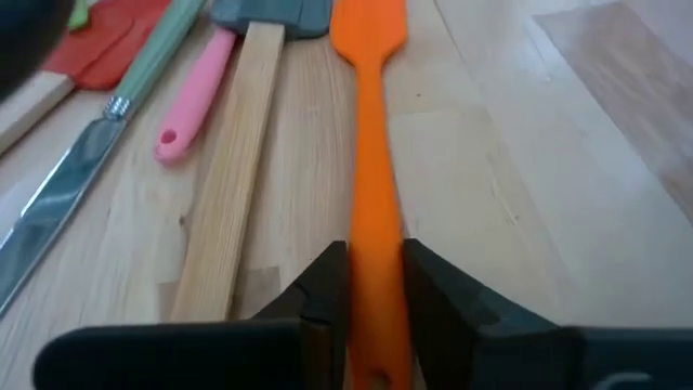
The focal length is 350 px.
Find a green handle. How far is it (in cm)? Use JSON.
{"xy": [155, 54], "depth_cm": 13.9}
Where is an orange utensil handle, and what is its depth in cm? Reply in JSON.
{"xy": [379, 340], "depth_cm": 9.1}
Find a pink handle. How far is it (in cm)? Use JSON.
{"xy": [184, 119], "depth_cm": 12.6}
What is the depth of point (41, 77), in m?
0.140
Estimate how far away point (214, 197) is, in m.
0.111
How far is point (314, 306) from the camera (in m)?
0.066
